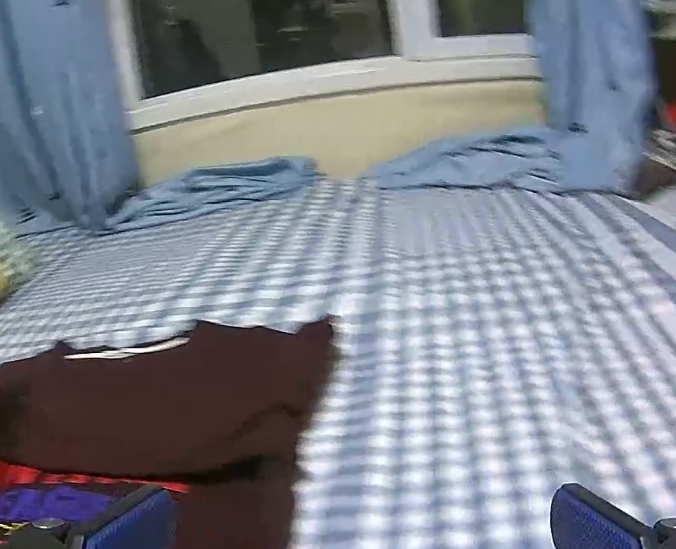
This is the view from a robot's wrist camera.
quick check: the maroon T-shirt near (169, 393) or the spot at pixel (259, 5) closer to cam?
the maroon T-shirt near (169, 393)

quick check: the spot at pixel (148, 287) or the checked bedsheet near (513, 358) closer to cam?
the checked bedsheet near (513, 358)

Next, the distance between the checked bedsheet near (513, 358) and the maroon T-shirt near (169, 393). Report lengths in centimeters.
The distance is about 38.1 centimeters.

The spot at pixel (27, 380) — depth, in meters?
0.702 meters from the camera.

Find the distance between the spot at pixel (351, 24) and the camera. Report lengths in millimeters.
Depth: 1585 millimeters.

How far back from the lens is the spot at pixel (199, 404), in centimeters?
Estimated at 58.7 centimeters.

